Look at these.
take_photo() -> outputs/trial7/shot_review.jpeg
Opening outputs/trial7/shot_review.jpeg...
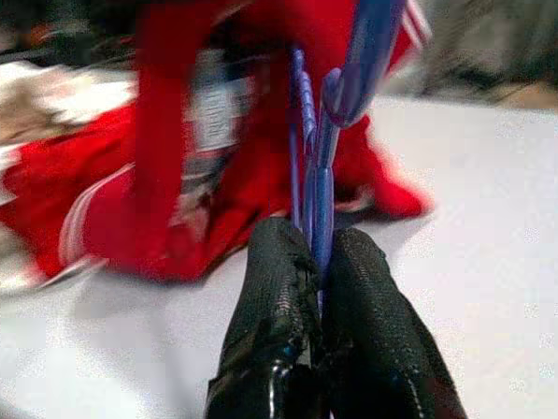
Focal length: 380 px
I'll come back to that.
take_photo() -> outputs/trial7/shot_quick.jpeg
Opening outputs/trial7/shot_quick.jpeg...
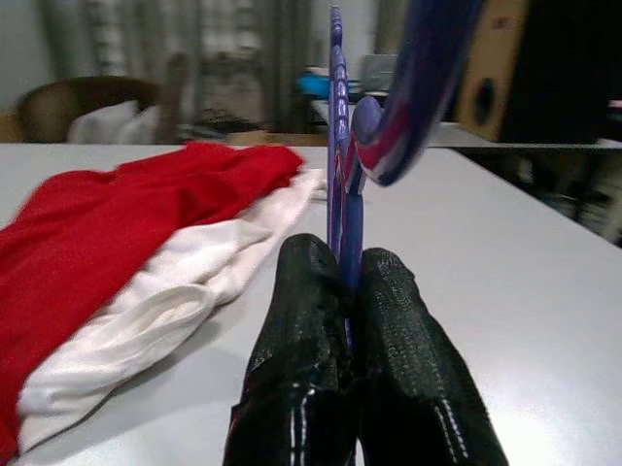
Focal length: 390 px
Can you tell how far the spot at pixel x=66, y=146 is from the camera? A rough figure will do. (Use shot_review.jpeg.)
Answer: Somewhere near 33 cm.
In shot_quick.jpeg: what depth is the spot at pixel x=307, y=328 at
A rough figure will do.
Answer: The camera is 6 cm from the spot at pixel x=307, y=328.
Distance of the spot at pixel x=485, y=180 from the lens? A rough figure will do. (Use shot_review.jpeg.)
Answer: Maybe 39 cm.
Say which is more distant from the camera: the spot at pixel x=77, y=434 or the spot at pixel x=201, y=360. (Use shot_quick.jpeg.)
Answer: The spot at pixel x=201, y=360 is further.
